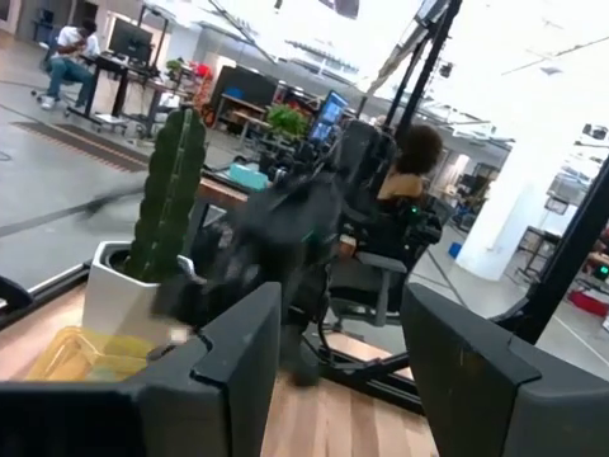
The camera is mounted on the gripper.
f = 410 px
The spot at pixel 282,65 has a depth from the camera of 526 centimetres.
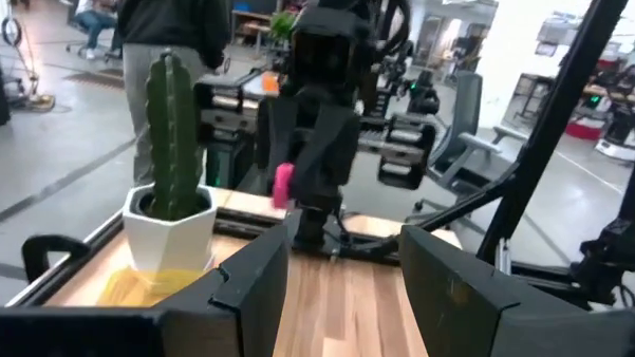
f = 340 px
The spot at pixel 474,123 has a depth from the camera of 219 centimetres.
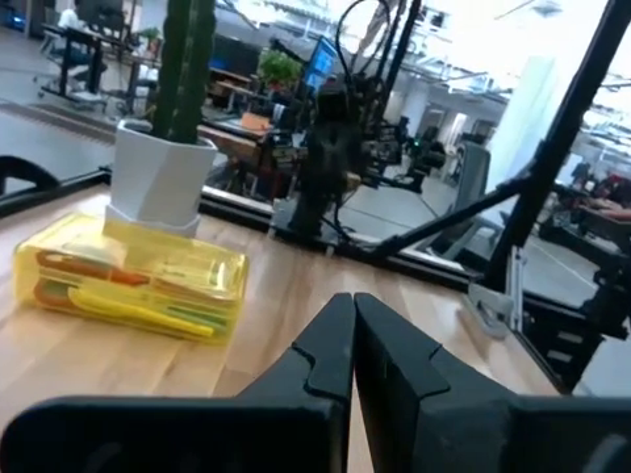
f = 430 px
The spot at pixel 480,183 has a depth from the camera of 242 centimetres.
